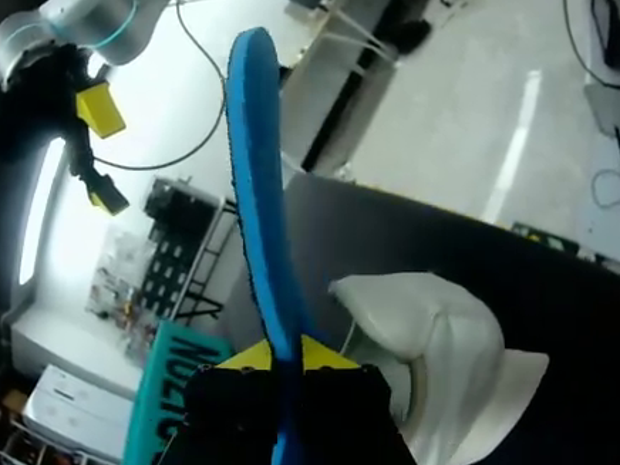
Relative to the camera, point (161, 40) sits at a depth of 224 cm.
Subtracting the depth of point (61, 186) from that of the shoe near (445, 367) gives -222 cm.
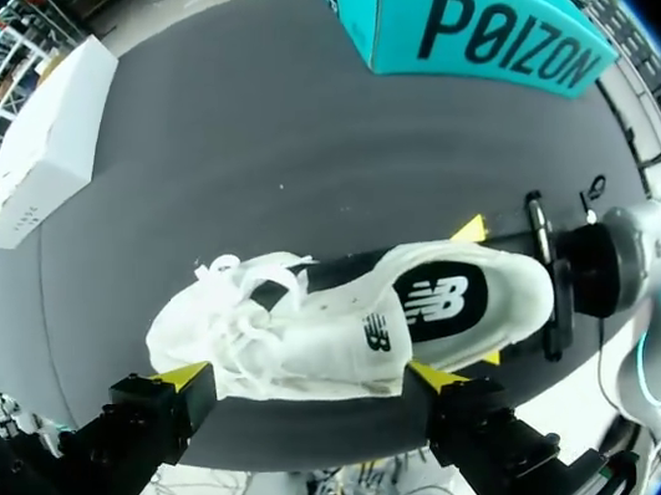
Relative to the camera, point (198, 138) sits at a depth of 25 cm.
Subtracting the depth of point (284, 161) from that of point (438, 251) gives -9 cm.
